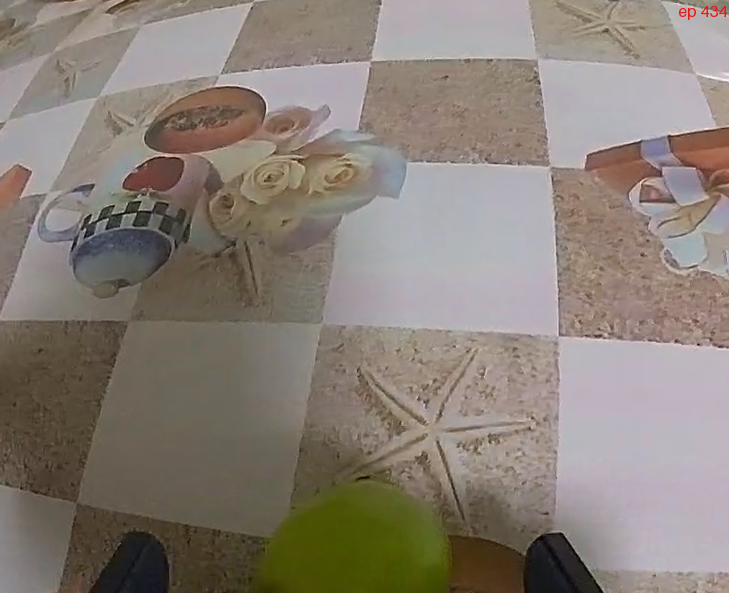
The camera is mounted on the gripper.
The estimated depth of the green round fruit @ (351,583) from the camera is 9 cm.
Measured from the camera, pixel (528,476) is 14 cm away.
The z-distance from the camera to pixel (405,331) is 16 cm.
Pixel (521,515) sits 13 cm from the camera.
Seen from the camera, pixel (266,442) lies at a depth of 15 cm.
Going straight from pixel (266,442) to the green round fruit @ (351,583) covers 7 cm.
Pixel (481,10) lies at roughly 24 cm from the camera.
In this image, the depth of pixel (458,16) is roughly 24 cm.
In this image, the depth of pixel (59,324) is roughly 19 cm.
